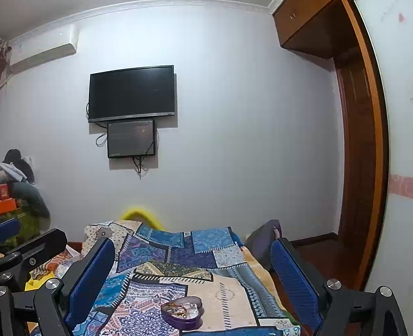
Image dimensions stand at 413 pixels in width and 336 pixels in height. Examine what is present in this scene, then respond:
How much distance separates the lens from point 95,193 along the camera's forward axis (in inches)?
63.65

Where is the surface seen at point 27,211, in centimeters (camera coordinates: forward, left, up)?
(131.6, 159.0, -35.4)

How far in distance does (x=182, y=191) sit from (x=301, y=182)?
1162 millimetres

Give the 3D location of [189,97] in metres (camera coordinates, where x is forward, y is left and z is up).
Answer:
(1.699, 0.137, 0.600)

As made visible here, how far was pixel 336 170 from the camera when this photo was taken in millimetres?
1961

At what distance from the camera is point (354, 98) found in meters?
1.627

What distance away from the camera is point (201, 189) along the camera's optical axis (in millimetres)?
1748

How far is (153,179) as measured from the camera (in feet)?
5.544

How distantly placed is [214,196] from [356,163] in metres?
1.470

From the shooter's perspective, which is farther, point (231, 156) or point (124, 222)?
point (231, 156)

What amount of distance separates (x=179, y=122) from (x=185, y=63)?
21.62 inches

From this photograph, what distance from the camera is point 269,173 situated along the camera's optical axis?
1833 millimetres

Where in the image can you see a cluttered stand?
(8, 198)

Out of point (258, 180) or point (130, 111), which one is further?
point (258, 180)

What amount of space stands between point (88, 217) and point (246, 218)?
1.433 m

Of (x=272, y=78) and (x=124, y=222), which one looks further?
(x=272, y=78)

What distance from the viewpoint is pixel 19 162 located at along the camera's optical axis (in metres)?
1.390

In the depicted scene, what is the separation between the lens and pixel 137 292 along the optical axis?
486mm
